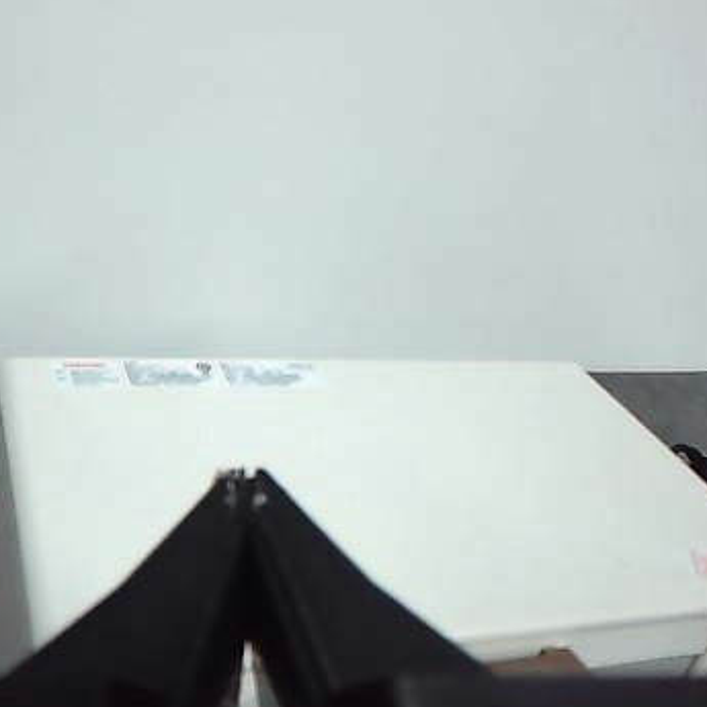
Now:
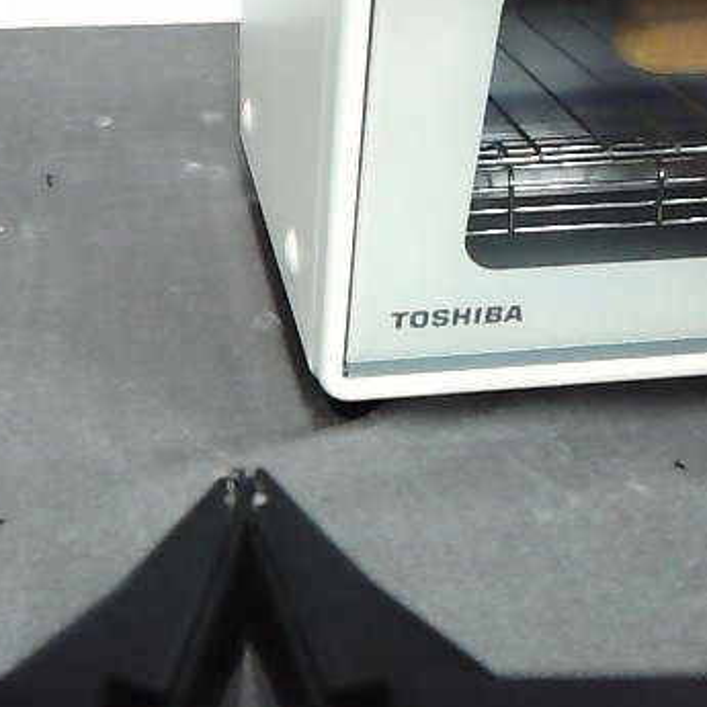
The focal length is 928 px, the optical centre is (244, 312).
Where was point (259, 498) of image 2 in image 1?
on the gripper
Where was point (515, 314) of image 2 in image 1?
out of view
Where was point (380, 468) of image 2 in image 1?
out of view
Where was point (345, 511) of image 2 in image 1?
out of view
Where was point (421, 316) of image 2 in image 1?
out of view
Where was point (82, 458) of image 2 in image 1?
out of view
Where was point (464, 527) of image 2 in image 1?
out of view
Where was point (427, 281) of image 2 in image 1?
out of view
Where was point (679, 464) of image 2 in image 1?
out of view
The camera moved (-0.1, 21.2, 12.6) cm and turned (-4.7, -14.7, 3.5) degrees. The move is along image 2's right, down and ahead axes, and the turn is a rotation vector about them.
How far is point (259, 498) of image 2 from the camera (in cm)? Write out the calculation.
Match in image 1: it moves with the camera, so can't triangulate
Depth ≈ 11.8 cm
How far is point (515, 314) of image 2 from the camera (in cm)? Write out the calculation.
Match in image 1: out of view, so can't triangulate
Depth ≈ 28.3 cm
